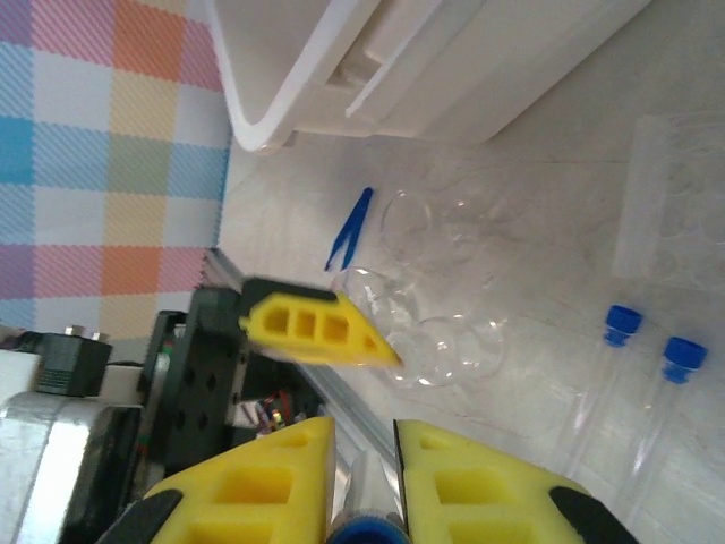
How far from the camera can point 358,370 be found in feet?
1.43

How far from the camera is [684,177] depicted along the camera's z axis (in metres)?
0.22

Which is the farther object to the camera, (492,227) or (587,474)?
(492,227)

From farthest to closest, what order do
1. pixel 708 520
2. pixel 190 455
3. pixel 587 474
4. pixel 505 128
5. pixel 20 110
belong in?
1. pixel 20 110
2. pixel 505 128
3. pixel 587 474
4. pixel 708 520
5. pixel 190 455

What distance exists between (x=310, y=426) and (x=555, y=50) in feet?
0.78

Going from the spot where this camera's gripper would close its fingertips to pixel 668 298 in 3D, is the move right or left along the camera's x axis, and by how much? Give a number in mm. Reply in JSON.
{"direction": "right", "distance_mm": 158}

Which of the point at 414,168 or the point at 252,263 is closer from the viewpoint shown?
the point at 414,168

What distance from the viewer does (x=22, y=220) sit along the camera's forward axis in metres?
0.61

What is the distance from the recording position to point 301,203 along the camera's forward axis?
51.7 centimetres

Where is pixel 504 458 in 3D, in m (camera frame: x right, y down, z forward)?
(0.024, 0.030, 0.071)

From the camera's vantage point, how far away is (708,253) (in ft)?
0.69

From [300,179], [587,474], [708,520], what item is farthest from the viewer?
[300,179]

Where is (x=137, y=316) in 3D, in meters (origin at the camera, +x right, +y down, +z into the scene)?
(-0.379, 0.075, 0.765)

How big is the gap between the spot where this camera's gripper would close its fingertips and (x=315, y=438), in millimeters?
17

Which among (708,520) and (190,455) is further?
(708,520)

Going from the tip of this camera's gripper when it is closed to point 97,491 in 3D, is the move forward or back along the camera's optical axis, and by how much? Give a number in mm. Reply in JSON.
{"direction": "forward", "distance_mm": 32}

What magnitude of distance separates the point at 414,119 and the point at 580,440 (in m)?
0.21

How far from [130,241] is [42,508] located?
67.5 cm

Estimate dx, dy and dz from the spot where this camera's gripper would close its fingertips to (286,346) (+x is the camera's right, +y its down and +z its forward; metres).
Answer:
(-0.030, -0.006, 0.086)

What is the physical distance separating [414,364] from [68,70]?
22.70 inches

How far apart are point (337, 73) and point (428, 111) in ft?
0.27

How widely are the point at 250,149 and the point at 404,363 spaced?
234mm

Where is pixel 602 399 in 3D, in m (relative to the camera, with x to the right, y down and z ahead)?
(0.140, 0.072, 0.252)

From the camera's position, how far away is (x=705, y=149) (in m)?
0.21

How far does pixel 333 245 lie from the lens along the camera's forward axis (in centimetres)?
46.0

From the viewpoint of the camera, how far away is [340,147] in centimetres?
45.3

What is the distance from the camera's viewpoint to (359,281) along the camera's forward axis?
0.43 meters
